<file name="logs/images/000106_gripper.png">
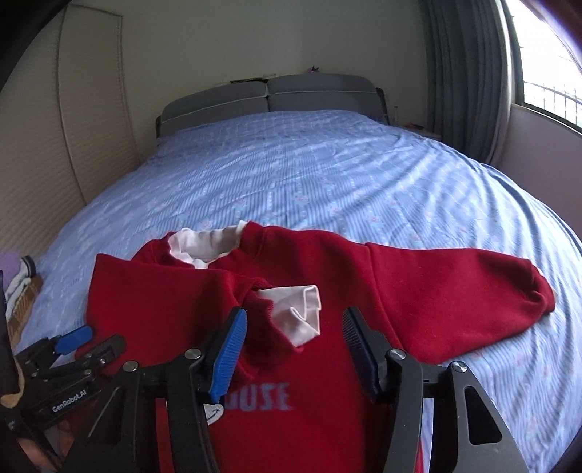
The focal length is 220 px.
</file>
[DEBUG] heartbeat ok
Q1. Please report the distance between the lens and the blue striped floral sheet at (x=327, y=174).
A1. 18.0 inches

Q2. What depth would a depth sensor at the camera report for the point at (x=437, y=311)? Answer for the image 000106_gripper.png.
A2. 7.0 inches

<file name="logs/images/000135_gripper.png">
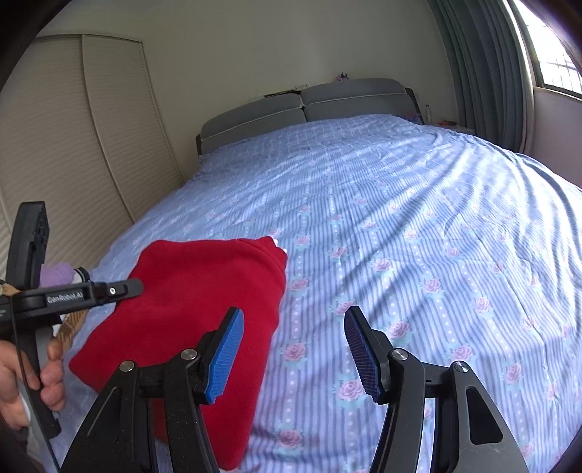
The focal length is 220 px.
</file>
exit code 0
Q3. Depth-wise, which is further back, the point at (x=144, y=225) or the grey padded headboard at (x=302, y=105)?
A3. The grey padded headboard at (x=302, y=105)

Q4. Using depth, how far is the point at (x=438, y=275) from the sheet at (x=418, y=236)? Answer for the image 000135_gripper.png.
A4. 2.8 inches

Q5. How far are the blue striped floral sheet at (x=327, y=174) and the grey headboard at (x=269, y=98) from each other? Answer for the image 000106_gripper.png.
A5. 54.8 inches

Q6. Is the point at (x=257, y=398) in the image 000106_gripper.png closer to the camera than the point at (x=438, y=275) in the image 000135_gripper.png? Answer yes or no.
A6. Yes

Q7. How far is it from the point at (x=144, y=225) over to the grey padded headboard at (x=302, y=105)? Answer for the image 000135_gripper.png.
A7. 57.2 inches

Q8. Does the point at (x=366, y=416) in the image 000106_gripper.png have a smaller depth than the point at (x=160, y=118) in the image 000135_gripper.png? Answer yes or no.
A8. Yes

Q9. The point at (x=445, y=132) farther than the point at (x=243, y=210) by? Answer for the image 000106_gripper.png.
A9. 43.5 inches

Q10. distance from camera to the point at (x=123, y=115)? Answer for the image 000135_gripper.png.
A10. 48.2 inches

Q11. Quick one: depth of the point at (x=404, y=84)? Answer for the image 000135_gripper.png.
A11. 57.9 inches

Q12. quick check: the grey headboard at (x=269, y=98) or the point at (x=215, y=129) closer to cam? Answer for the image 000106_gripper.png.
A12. The point at (x=215, y=129)

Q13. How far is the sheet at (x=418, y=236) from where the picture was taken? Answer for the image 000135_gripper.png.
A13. 10.6 inches

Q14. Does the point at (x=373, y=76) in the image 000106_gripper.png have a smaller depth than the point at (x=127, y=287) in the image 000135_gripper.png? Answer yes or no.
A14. No

